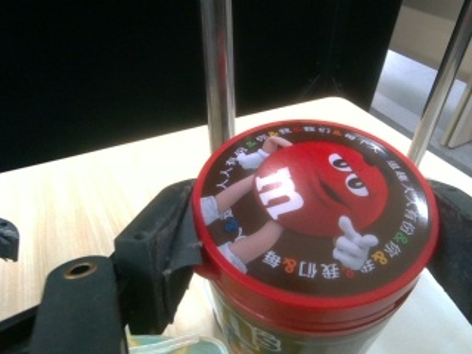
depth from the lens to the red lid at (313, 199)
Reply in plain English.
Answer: The distance from the camera to the red lid at (313, 199) is 80 millimeters.
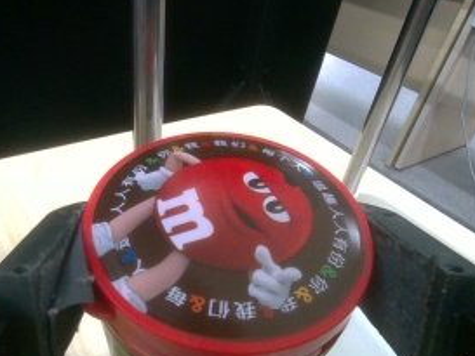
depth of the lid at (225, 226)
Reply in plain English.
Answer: The distance from the camera to the lid at (225, 226) is 79 millimeters.
